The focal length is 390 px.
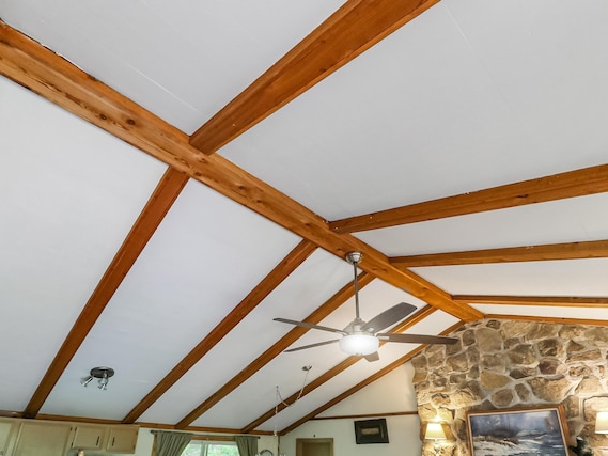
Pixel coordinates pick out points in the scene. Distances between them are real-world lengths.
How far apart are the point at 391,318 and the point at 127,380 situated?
10.7ft

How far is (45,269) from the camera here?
9.48 feet

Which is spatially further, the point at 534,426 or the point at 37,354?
the point at 534,426

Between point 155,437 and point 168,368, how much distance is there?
6.08 ft

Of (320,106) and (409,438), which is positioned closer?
(320,106)

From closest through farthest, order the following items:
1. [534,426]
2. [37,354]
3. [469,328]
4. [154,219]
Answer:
[154,219] < [37,354] < [534,426] < [469,328]

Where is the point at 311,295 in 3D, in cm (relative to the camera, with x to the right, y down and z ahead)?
(8, 72, 414)

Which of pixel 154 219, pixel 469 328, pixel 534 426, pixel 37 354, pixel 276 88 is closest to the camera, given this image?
pixel 276 88

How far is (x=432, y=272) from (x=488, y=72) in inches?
109

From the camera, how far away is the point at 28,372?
381 cm

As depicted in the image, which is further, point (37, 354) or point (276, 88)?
point (37, 354)

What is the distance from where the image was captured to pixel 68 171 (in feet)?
7.72

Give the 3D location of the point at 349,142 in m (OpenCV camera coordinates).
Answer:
(0.26, -0.49, 2.20)

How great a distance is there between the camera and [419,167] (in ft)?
7.61

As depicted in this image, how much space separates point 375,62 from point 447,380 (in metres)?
5.43

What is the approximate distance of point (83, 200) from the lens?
2.53 meters

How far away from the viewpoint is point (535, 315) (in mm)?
5169

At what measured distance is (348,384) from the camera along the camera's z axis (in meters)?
6.50

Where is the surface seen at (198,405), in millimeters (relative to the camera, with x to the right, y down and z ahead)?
(-1509, 2523, 5438)

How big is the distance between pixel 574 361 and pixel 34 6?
6147 mm

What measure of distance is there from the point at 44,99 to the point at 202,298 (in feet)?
7.14

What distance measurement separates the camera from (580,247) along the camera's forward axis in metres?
2.89

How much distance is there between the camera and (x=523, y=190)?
2.30m
